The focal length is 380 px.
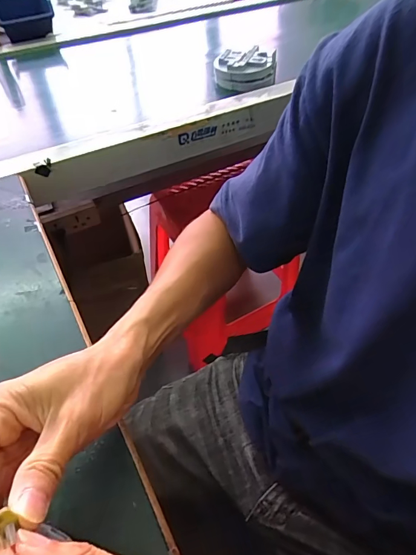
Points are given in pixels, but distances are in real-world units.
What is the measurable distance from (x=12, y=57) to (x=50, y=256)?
1.964 ft

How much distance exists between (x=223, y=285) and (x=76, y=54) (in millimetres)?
749

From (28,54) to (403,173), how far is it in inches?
32.69

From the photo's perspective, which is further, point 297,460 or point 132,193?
point 132,193

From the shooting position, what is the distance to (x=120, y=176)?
1.873ft

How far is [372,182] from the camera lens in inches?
10.04

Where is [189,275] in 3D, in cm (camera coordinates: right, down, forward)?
(-1.7, -0.1, 34.9)

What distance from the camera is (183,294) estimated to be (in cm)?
33.9

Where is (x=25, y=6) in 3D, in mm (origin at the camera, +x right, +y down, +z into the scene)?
(-386, -572, 793)

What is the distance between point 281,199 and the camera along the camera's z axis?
328 mm

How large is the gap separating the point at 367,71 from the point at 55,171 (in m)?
0.414

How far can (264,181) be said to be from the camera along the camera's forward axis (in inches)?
13.20

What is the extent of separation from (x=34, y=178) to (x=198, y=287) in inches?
12.05

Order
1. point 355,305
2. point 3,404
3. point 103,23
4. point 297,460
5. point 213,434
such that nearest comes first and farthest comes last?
1. point 3,404
2. point 355,305
3. point 297,460
4. point 213,434
5. point 103,23

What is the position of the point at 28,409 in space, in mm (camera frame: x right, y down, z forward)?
(-103, 76, 216)

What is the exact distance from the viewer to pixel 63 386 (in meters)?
0.225

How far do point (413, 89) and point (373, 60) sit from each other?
0.104ft

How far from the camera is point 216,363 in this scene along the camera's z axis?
564mm

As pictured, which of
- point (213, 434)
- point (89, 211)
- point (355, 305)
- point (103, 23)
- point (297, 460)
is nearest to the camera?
point (355, 305)

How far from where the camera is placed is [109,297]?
0.878 meters

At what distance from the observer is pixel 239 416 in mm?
491

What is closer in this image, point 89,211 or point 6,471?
point 6,471

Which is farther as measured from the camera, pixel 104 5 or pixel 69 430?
pixel 104 5
